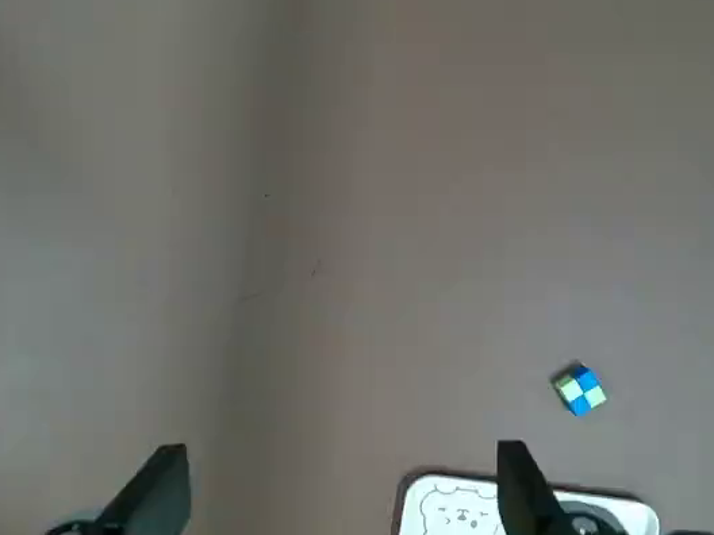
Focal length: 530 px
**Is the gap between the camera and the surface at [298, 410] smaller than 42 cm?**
No

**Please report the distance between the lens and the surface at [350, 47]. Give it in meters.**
0.575

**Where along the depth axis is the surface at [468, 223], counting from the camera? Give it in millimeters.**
588

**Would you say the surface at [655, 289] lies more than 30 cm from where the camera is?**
Yes

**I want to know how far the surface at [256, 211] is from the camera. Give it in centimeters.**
58.7

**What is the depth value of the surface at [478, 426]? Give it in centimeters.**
60.5

